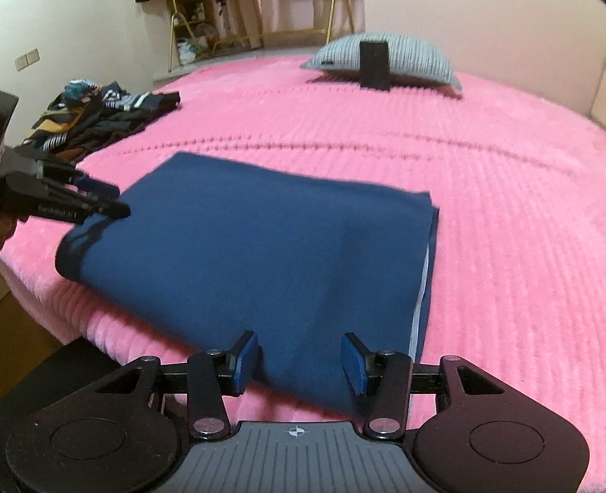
> How far does the spot at (219, 35) lie from the point of view of this shot, in cm?
171 cm
> How far does the spot at (552, 258) lie from the point of view of this shot, in cm?
24 cm
> How far does the spot at (337, 28) lie from the point of view of this shot, in cm?
153 cm
